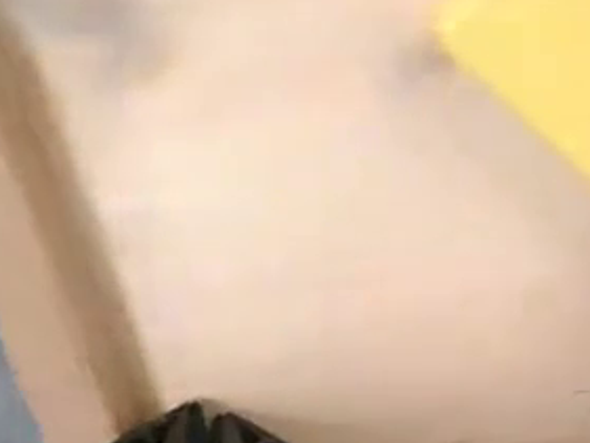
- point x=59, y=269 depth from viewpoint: 10.5 centimetres.
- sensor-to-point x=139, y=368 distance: 11.6 centimetres.
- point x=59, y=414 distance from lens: 11.3 centimetres.
